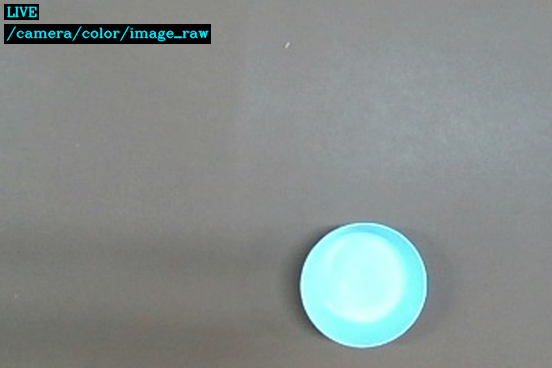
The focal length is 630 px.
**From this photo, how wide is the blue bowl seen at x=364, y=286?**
126 millimetres

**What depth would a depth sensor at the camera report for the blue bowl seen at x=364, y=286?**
625 millimetres

